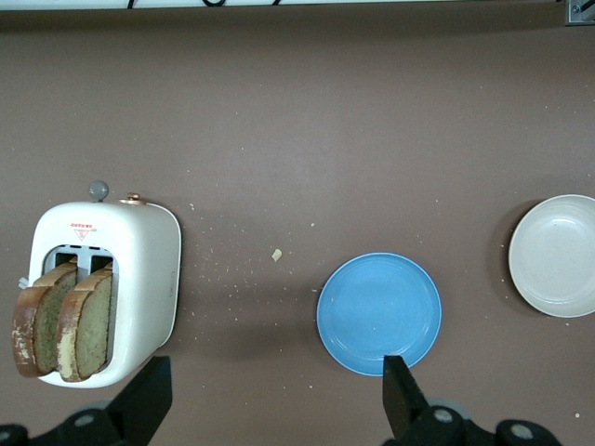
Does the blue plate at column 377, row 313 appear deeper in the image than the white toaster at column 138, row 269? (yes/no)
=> yes
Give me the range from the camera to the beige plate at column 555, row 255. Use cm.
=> ~58.6 centimeters
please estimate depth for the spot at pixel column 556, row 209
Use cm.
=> ~58.1 centimeters
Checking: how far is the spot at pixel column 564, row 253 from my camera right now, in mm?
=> ~586 millimeters
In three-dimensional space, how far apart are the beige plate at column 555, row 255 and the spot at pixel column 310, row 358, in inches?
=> ~17.2 inches
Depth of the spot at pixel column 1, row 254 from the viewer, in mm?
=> ~574 millimeters
